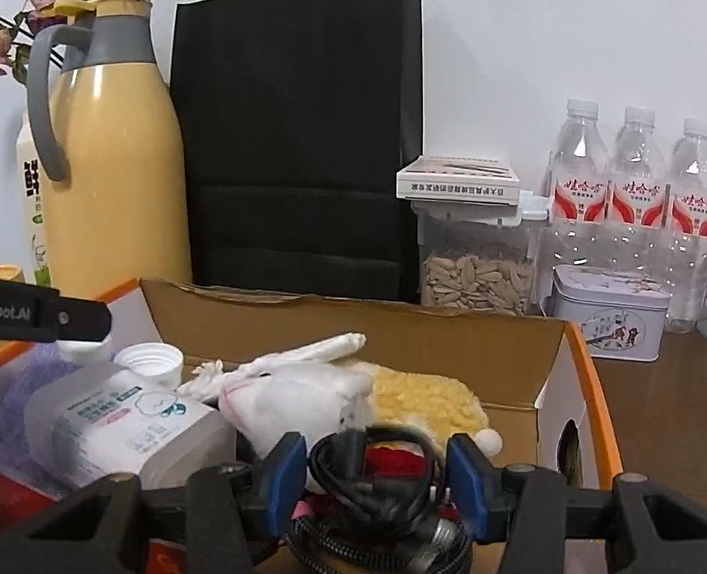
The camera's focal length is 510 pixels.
Query: What is the distance between the spot at pixel (380, 88) and the spot at pixel (505, 57), measured point to point? Measure in centimetres.
Result: 16.8 cm
Query: Give me the direct distance from the spot at pixel (614, 36) to the spot at pixel (133, 47). Measure in centimetres.
Result: 46.5 cm
Query: So is the spot at pixel (505, 57) further from the camera than 80 cm, would you say? True or false?
Result: false
Query: farther from camera: the spot at pixel (252, 142) or the spot at pixel (422, 357)?
Result: the spot at pixel (252, 142)
